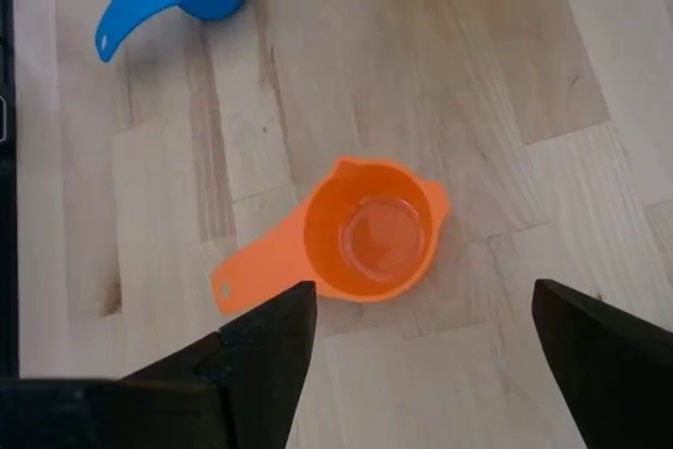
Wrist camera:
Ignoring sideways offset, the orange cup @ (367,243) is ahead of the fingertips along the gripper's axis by 4.9 in.
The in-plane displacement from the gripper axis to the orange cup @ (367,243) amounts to 0.8 in left and 1.5 in down.
